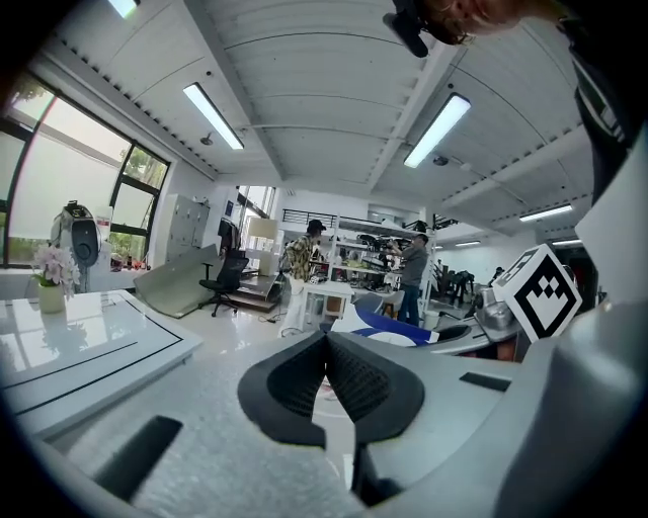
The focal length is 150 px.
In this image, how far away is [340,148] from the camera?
2.146 meters

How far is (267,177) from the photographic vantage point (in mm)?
3156

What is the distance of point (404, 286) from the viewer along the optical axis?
223.5cm

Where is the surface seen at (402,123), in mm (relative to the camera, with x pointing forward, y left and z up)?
(1321, -903, 1520)

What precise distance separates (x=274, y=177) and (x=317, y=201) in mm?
2447

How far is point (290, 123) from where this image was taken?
1720 millimetres

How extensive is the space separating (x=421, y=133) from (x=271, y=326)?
3355mm

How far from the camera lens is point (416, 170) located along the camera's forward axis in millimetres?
2280

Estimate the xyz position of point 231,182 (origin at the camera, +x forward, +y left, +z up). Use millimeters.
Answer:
(3225, 2286, 1797)

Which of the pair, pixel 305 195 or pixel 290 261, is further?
pixel 305 195

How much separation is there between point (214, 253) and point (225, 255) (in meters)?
0.558

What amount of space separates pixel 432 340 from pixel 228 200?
5.248 m

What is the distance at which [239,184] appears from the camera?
10.721ft

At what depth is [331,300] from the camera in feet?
8.529

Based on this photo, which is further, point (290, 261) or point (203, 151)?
point (203, 151)

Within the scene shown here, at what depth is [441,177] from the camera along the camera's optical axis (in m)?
2.244

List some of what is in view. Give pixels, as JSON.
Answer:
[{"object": "flower pot", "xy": [52, 285]}, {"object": "white table", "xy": [80, 344]}]

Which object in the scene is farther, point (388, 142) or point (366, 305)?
point (388, 142)
